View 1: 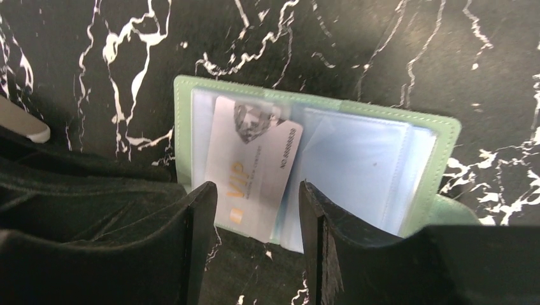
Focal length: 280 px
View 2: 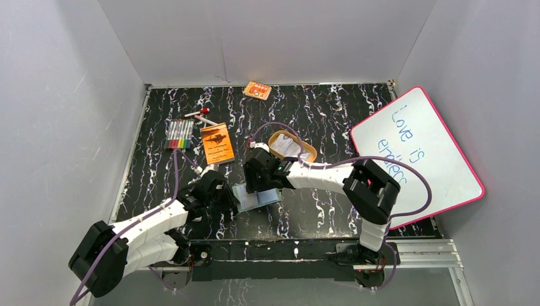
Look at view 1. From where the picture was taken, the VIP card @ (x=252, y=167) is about 17 cm away.
